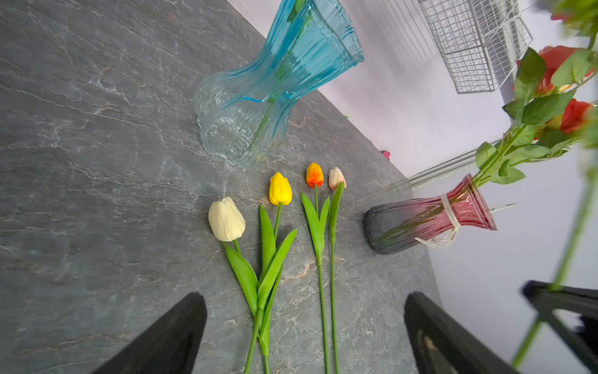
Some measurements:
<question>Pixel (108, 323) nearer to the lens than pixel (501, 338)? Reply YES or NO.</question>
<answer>YES.</answer>
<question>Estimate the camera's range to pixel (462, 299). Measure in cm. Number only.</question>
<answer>63.8</answer>
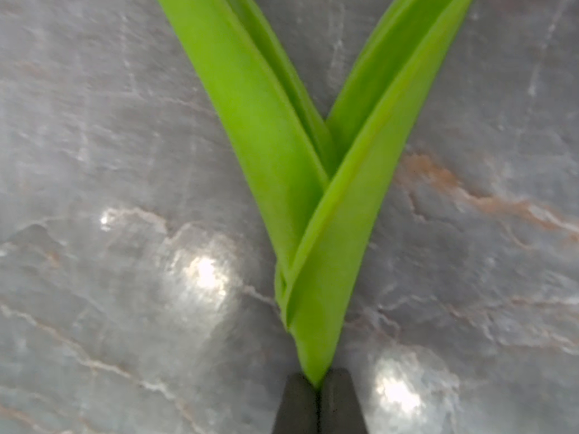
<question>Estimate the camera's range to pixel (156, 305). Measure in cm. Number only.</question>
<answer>10.2</answer>
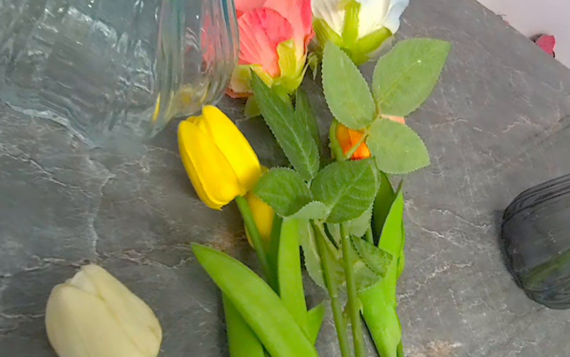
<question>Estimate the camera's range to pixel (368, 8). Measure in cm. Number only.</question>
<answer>28.3</answer>
